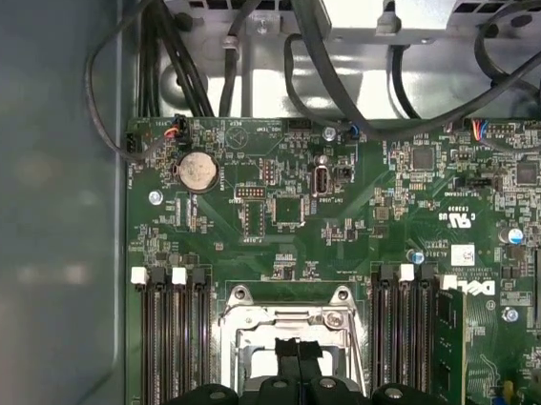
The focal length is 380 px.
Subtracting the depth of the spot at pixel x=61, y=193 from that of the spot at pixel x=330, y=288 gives 2 inches.
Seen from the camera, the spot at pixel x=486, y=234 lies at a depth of 8 inches.
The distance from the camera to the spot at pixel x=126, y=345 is 8 inches.
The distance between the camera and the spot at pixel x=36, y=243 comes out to 5 inches.
